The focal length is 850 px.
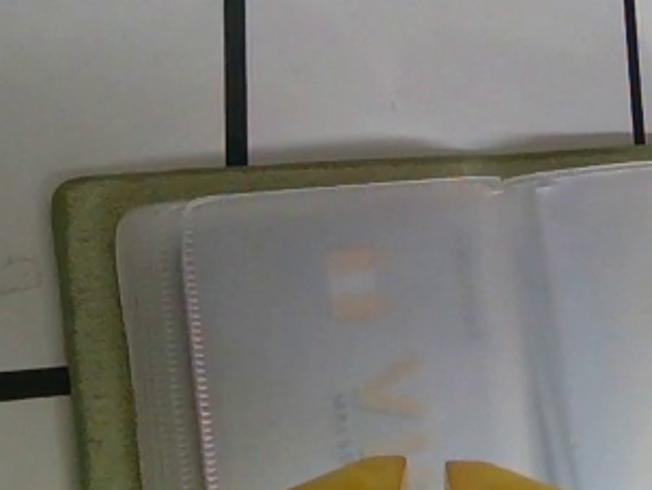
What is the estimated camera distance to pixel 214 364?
0.126 meters

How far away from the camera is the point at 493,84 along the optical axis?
0.167 m

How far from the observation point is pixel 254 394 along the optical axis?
5.04 inches

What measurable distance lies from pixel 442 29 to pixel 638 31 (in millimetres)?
59

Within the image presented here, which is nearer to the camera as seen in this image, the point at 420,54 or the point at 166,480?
the point at 166,480

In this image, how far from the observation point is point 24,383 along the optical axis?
122 millimetres

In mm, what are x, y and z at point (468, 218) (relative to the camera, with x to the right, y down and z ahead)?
(25, -5, 146)

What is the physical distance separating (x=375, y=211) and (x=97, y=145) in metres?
0.044

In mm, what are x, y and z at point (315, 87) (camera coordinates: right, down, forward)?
(-2, -27, 147)

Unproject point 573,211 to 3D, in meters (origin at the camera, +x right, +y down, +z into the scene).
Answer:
(0.048, -0.006, 0.160)

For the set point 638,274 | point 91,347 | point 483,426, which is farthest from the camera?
point 638,274

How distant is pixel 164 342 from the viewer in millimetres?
125

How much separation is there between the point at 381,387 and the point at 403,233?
0.025 meters

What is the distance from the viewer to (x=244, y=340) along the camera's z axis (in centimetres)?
12.8

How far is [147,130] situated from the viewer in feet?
0.432

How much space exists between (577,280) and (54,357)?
9.3 centimetres

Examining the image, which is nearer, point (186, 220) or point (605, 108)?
point (186, 220)

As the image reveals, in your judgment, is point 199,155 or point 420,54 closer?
point 199,155

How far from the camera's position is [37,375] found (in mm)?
123

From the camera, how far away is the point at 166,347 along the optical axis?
12.5 centimetres

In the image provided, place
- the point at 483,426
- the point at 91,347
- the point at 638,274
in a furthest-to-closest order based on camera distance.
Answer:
the point at 638,274, the point at 483,426, the point at 91,347

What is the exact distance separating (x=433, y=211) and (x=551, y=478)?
0.053 m
